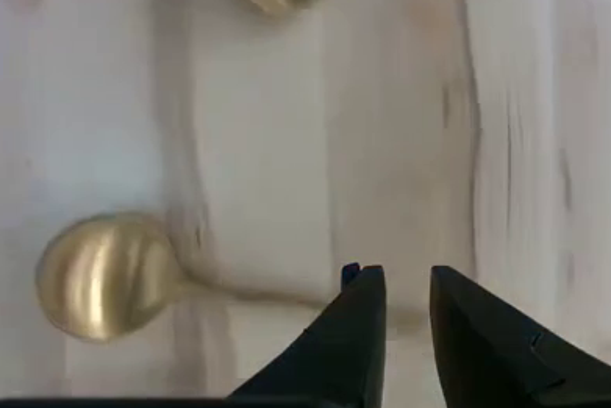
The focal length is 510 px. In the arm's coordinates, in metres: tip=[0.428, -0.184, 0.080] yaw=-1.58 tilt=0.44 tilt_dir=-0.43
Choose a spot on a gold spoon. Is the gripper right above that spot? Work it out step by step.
Gold spoon: at (107, 275)
Where the gripper would land: (357, 263)
Error right in the picture ≈ -0.084 m
Error up in the picture ≈ -0.004 m
Picture right, in the arm's axes = (cos(yaw), sin(yaw)) = (cos(-1.58), sin(-1.58)) = (-0.009, -1.000)
Picture up, in the arm's axes = (-sin(yaw), cos(yaw)) = (1.000, -0.009)
Move = error right × picture right + error up × picture up = -0.084 × (-0.009, -1.000) + (-0.004) × (1.000, -0.009) = (-0.003, 0.084) m
New position = tip + move = (0.428, -0.184) + (-0.003, 0.084) = (0.425, -0.100) m
Length of the move = √((-0.003)² + 0.084²) = 0.084 m
Lined up (within 0.02 m)? 0.084 ≥ 0.02, so no
